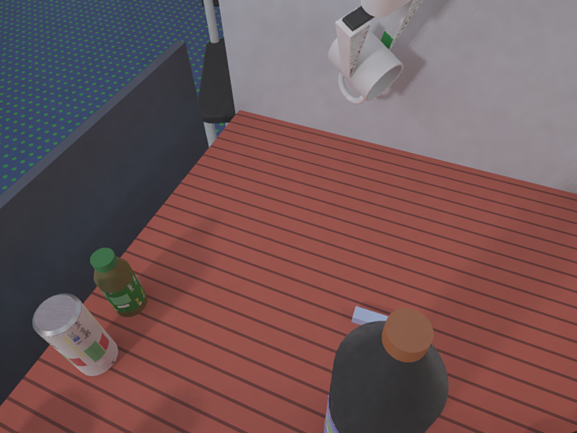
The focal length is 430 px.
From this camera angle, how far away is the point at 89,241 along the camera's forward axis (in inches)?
30.97

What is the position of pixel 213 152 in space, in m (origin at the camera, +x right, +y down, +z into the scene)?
(-0.149, -0.126, 0.844)

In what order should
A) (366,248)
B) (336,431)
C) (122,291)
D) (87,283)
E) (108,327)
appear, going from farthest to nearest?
(87,283) → (366,248) → (108,327) → (122,291) → (336,431)

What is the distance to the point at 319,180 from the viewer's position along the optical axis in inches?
30.97

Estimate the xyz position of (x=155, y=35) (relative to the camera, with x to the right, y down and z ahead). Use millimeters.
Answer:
(-741, -1010, 2374)

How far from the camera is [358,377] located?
0.304 metres

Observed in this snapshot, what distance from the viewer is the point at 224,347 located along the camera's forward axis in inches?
23.18

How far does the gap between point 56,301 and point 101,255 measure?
0.078 m

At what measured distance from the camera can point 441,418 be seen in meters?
0.523

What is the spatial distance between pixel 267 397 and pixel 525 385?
330 millimetres

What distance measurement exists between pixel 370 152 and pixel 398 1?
0.363 m

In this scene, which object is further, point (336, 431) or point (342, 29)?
point (342, 29)

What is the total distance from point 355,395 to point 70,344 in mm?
352

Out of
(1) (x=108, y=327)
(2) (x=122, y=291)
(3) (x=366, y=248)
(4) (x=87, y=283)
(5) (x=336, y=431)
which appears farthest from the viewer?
(4) (x=87, y=283)

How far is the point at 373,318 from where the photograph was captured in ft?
1.948

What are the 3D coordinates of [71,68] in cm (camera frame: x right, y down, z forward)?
(-111.2, -75.8, 218.0)

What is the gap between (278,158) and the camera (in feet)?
2.717

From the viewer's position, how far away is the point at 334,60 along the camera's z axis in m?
0.633

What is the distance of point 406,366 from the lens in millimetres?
277

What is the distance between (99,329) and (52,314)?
69 millimetres

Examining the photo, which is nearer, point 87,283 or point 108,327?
point 108,327

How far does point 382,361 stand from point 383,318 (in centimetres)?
31.9

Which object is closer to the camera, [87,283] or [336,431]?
[336,431]
